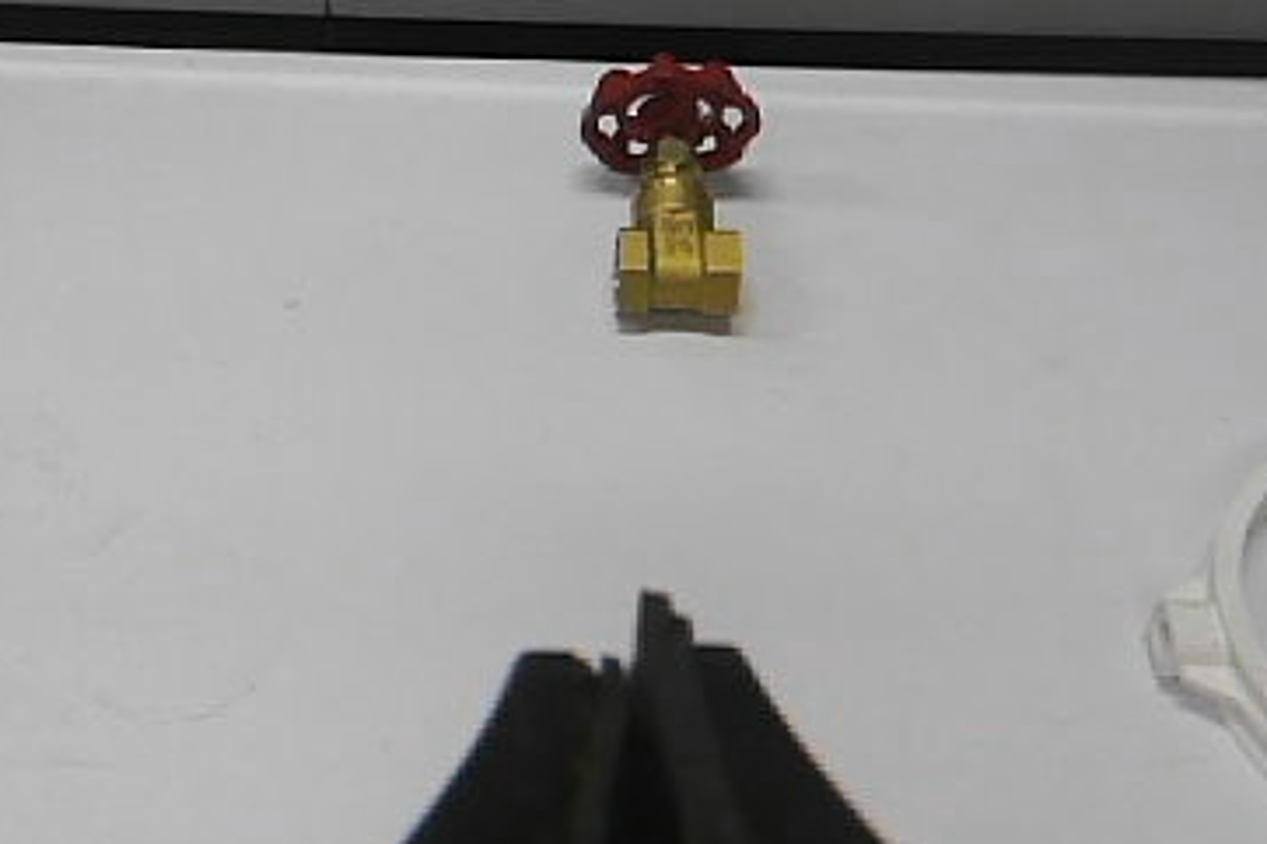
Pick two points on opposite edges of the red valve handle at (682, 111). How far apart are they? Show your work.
True size ≈ 5.1 cm
Endpoints: (581, 116), (756, 109)
Size in pixels = sqrt((756 - 581)^2 + (116 - 109)^2) = 175 px
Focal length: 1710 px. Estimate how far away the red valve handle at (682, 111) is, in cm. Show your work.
Distance from the camera = focal length * true size / size in pixels = 1710 * 5.1 / 175 = 49.8 cm
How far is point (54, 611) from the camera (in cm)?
40.3
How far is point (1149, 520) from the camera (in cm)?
44.1
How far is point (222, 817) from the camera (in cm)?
36.9
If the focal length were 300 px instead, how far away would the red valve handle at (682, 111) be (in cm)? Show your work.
Distance from the camera = focal length * true size / size in pixels = 300 * 5.1 / 175 = 8.7 cm
